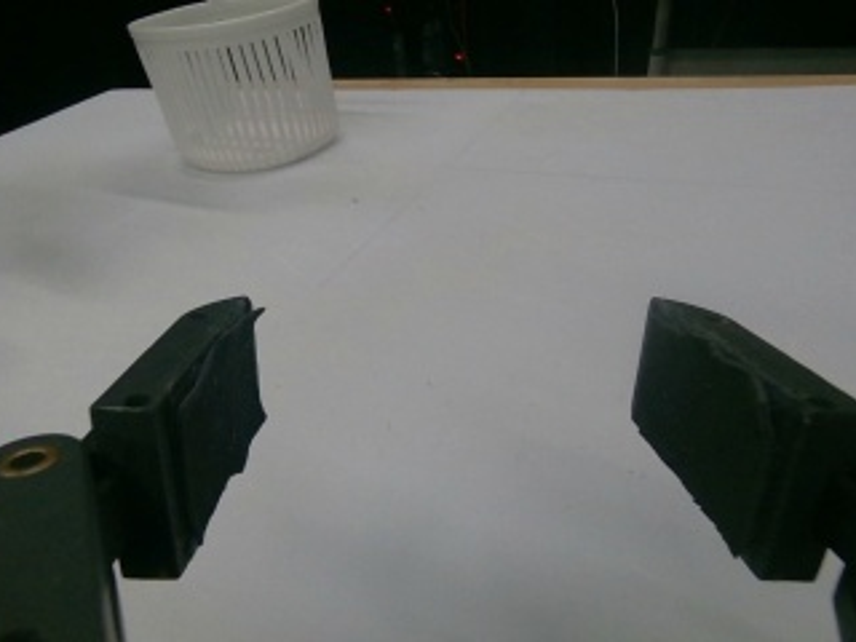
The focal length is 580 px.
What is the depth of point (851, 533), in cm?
6.1
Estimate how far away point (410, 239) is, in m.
0.288
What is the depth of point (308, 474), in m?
0.182
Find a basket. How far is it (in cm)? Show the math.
Pixel: (236, 81)
Edge pixels: (158, 100), (327, 68)
Apparent size = √((327 - 158)² + (100 - 68)²) = 172 px
Real size ≈ 11.4 cm
Distance from the camera = focal length × real size / apparent size = 580 × 11.4 / 172 = 38.4 cm
